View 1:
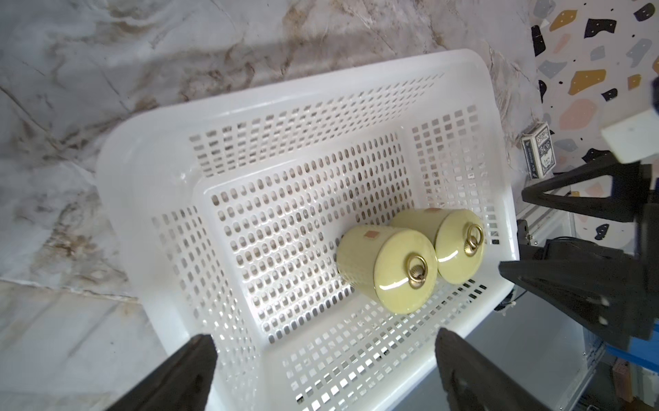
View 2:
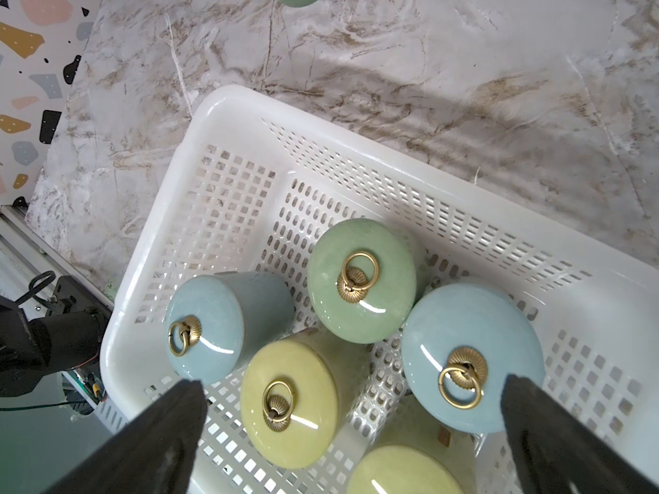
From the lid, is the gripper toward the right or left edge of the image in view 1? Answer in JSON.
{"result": "left"}
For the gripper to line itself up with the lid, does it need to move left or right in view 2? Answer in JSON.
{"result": "right"}
